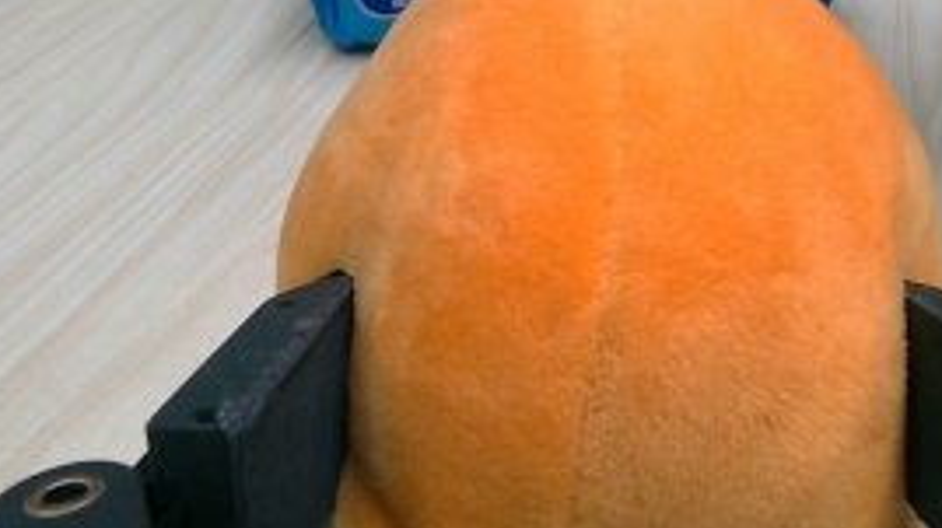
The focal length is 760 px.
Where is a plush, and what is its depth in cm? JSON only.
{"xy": [614, 197], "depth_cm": 7.3}
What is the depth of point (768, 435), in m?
0.071
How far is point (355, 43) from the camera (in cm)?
29.7
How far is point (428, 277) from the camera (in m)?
0.077
